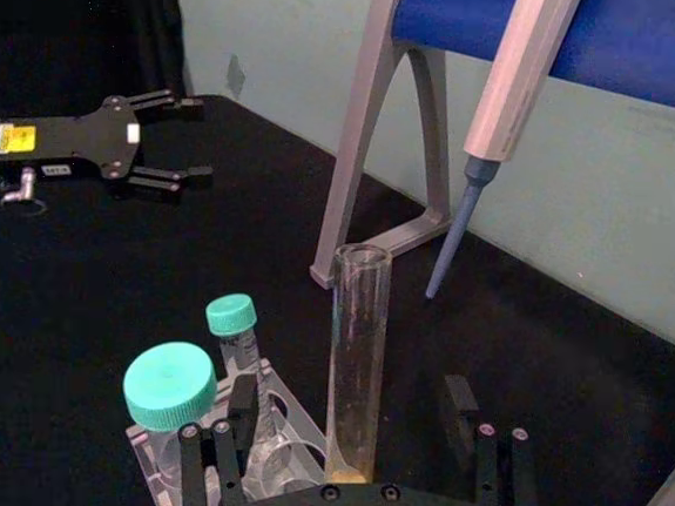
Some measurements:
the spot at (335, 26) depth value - 540 mm
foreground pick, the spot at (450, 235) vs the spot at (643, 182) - the spot at (450, 235)
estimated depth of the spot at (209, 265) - 431 mm
